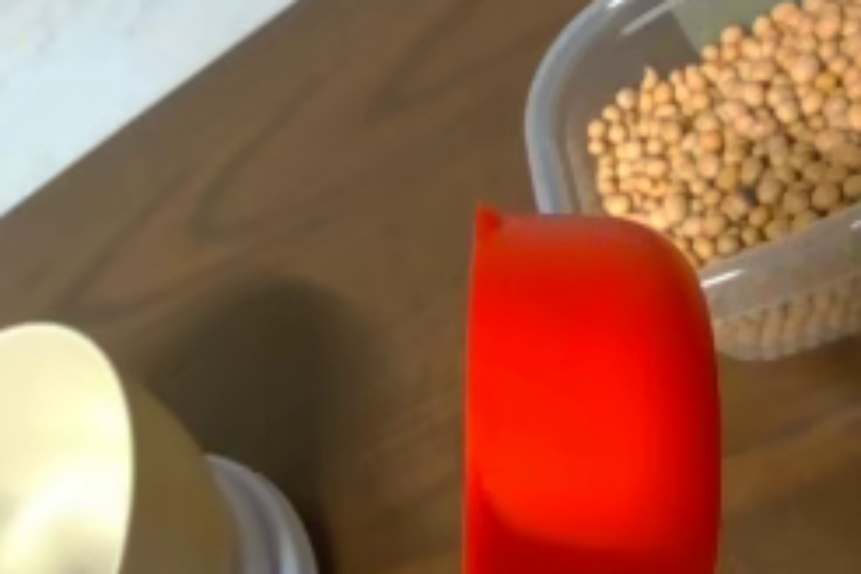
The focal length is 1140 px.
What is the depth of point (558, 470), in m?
0.097
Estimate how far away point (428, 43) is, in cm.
48.8
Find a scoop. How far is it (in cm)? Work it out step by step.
Position in the image: (589, 484)
Edge pixels: (467, 473), (719, 480)
Size in pixels = √((719 − 467)² + (480 − 473)²) = 252 px
True size ≈ 2.3 cm
Distance from the camera = focal length × true size ÷ size in pixels = 1140 × 2.3 ÷ 252 = 10.4 cm
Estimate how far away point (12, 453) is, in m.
0.413
